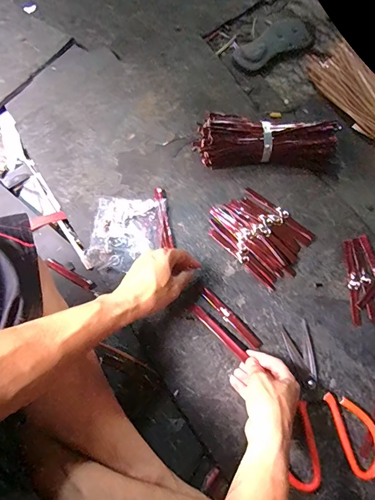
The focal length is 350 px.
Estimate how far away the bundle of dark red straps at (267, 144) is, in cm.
64.1
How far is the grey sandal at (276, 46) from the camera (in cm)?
78.9
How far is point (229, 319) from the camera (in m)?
0.552
